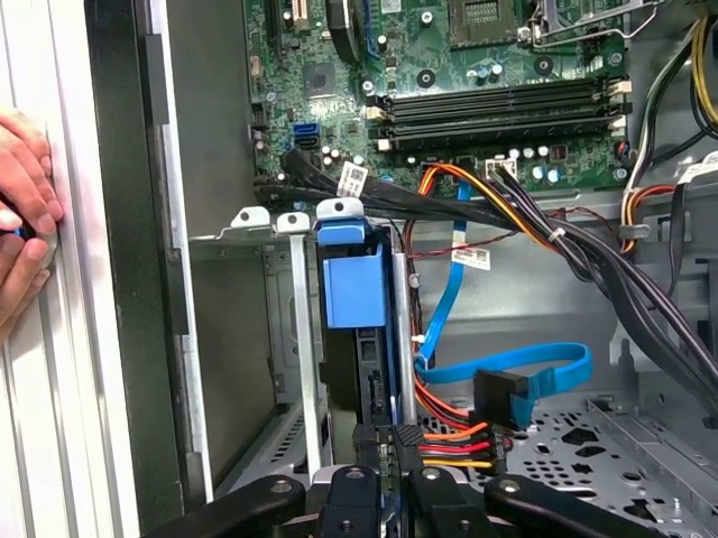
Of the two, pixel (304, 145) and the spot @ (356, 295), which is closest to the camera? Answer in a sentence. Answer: Out of pixel (304, 145) and the spot @ (356, 295), closest to the camera is the spot @ (356, 295).
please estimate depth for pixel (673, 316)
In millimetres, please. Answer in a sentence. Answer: The distance from the camera to pixel (673, 316) comes out to 199 mm.
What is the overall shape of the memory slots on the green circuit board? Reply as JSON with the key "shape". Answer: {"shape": "long, narrow and straight"}
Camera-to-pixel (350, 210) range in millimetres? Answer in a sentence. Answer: In camera coordinates, pixel (350, 210) has a depth of 162 mm.
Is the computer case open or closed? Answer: The computer case is open, with its insides showing.
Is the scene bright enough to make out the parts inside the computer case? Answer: Yes, the scene is well lit and the parts inside the case are easy to make out.
